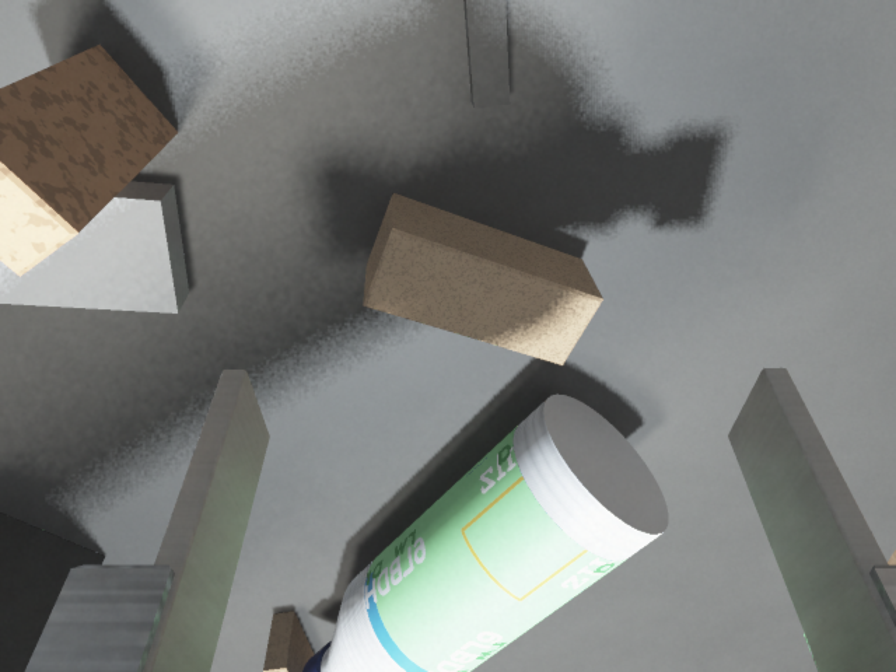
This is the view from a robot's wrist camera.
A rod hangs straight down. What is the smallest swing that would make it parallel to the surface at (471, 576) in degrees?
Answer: roughly 48 degrees
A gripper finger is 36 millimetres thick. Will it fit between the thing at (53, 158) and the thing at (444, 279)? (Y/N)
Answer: Y
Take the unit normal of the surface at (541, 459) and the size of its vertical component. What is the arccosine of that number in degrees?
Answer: roughly 71 degrees
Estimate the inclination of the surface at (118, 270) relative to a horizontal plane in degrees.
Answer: roughly 0 degrees
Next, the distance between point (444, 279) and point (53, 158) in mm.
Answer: roughly 89 millimetres
